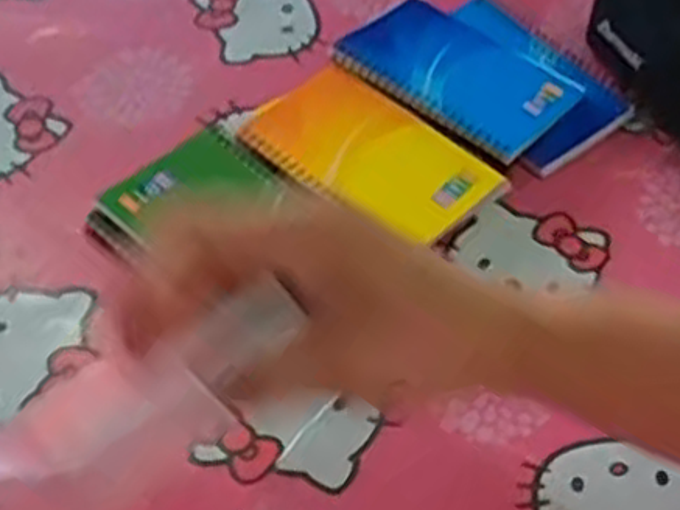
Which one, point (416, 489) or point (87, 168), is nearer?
point (416, 489)

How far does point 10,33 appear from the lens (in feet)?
2.129

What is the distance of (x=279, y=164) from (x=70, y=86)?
0.142m

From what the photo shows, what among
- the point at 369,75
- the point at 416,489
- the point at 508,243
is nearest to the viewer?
the point at 416,489

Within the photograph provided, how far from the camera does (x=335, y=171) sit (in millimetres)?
565

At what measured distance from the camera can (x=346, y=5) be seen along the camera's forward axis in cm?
66.8

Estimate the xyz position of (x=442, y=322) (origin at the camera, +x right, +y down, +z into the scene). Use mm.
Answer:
(31, 20, 304)

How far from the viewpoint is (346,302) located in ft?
0.970

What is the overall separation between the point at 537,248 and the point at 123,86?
0.260 m

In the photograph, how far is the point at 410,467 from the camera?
0.461 metres

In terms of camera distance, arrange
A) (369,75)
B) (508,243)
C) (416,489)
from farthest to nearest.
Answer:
(369,75) > (508,243) > (416,489)

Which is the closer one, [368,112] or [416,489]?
[416,489]

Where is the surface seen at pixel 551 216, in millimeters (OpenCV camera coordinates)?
(116, -21, 557)

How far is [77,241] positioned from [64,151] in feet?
0.225

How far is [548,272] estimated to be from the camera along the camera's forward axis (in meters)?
0.538

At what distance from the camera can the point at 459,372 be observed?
1.033 ft

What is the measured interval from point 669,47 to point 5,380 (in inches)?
15.48

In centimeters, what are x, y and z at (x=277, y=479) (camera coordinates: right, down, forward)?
(-2.8, 10.2, 46.4)

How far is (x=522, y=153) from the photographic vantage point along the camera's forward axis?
57.1 centimetres

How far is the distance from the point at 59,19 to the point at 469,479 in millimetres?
390

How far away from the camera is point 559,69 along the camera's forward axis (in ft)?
2.018

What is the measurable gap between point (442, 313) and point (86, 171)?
328 millimetres

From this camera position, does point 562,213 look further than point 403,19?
No
